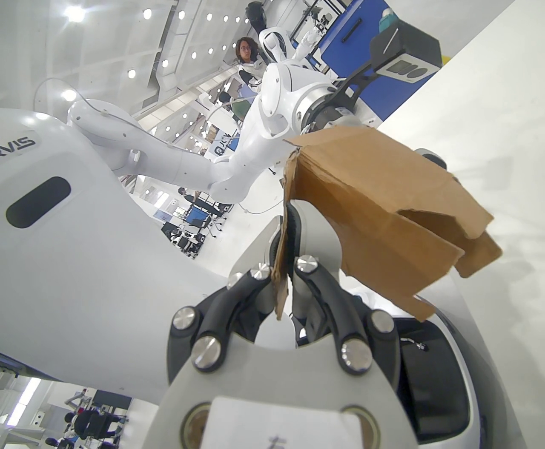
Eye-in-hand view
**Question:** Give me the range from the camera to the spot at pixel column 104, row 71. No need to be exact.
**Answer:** Around 149 inches

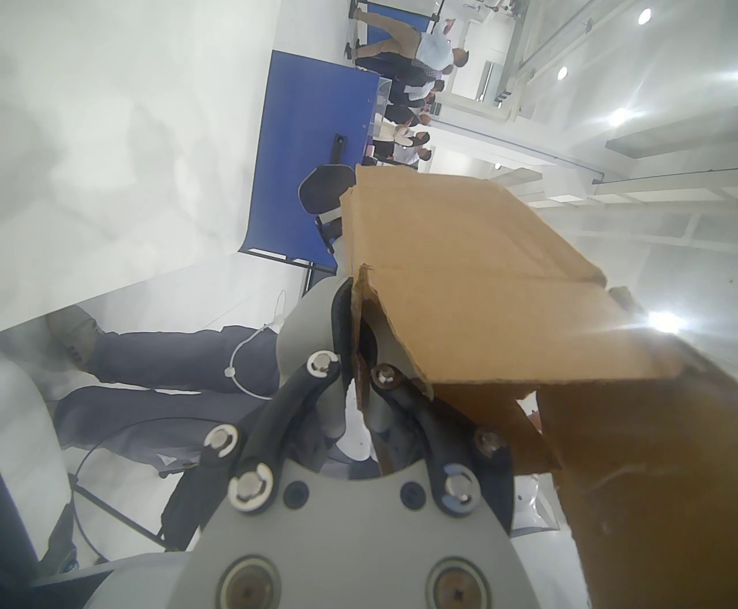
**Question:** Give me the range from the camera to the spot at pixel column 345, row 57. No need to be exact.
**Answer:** Around 142 inches

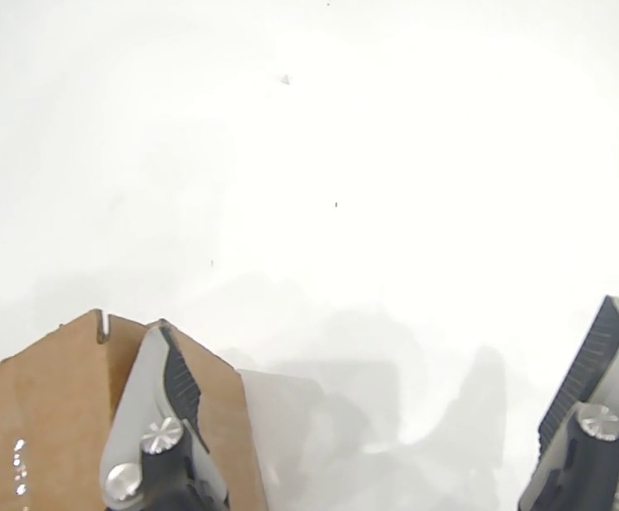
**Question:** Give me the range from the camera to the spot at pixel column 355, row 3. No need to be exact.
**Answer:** Around 12 inches

